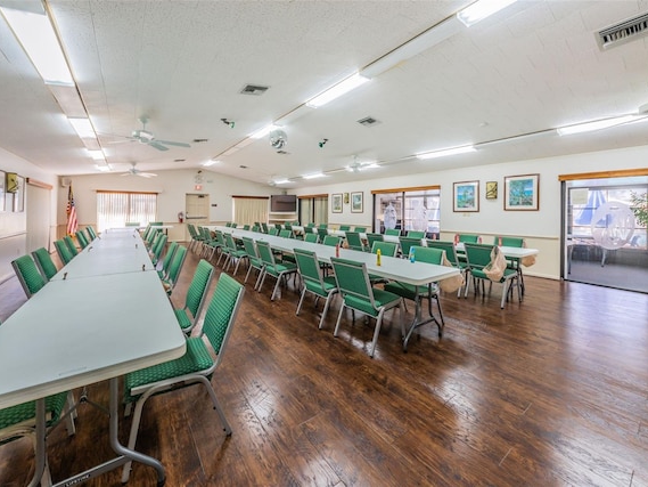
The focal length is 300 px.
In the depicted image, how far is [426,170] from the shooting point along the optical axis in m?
7.99

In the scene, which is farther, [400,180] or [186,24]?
[400,180]

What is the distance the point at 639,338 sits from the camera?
10.0 feet

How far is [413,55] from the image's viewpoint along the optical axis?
2.98 meters

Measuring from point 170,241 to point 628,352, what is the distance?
12.3m

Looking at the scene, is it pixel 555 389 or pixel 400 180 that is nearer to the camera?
pixel 555 389

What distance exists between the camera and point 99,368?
1.03m

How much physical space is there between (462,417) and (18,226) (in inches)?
326

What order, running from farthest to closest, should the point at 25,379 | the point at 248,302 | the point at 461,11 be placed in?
the point at 248,302, the point at 461,11, the point at 25,379

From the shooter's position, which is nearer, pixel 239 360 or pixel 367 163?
pixel 239 360

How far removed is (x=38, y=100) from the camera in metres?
3.40

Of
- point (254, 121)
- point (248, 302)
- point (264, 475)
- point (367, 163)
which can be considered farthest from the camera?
point (367, 163)

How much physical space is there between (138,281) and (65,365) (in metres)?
1.34

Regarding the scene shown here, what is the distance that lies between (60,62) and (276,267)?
3039 mm

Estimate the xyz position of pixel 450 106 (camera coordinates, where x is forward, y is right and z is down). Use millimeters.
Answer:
(4271, 1783, -1936)

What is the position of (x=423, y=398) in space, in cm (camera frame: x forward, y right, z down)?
(202, 66, 104)

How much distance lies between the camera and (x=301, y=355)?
2615 mm

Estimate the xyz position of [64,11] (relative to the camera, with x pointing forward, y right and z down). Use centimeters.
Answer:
(210, -187, -166)

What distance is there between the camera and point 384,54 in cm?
305

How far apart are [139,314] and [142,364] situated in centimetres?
53

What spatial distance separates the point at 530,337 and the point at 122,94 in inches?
213

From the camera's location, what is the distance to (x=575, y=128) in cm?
451

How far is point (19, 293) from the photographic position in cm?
440
